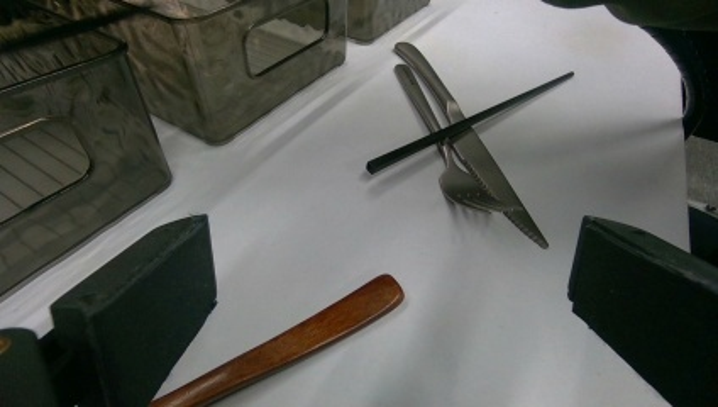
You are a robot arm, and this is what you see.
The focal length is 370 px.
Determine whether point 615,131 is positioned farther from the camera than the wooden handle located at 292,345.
yes
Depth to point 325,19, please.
0.264 m
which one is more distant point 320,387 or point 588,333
point 588,333
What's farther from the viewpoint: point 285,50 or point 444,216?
point 285,50
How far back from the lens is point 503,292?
0.174 m
